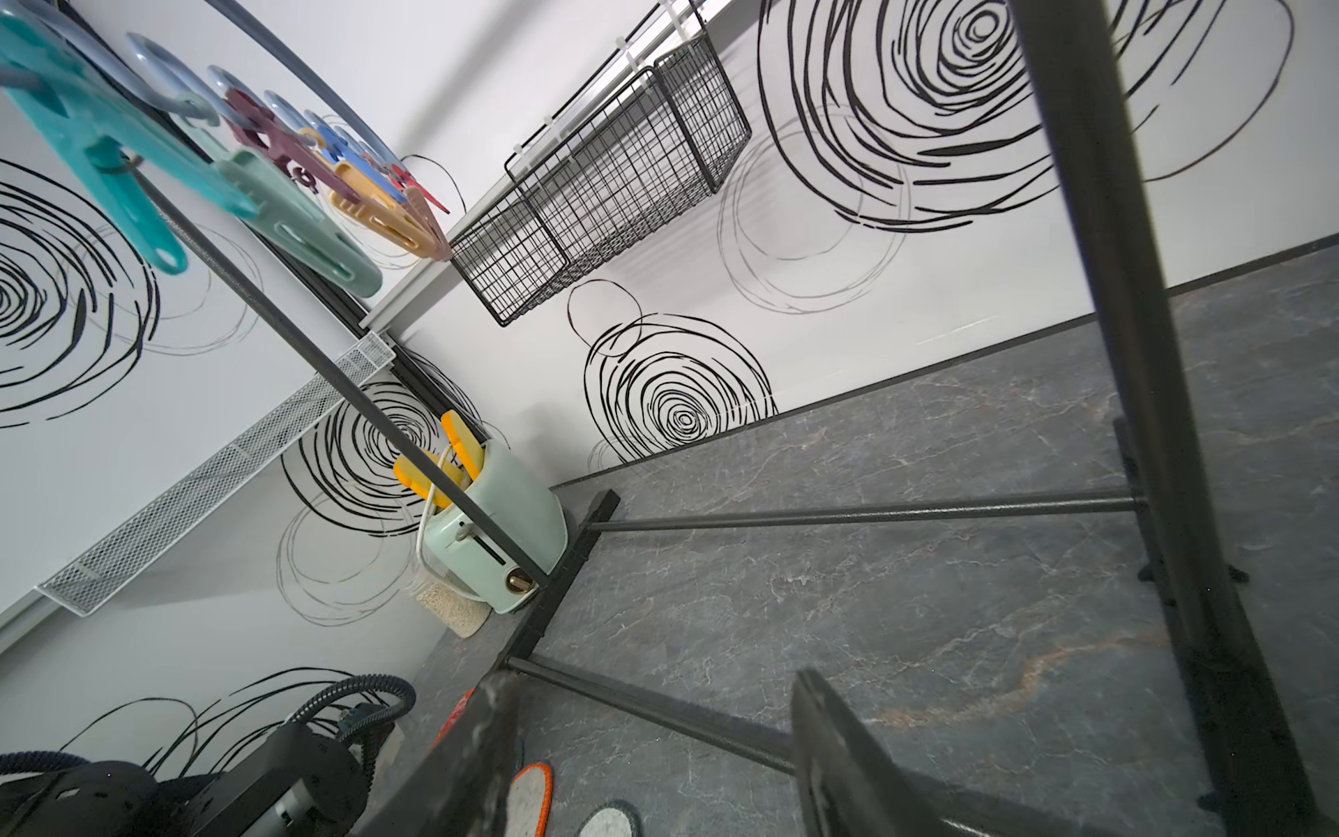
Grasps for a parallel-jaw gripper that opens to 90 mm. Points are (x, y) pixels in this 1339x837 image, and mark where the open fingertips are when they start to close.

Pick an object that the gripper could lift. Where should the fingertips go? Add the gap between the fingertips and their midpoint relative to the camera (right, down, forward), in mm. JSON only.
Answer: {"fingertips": [[580, 712], [598, 674]], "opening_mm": 35, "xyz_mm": [-64, 252, 458]}

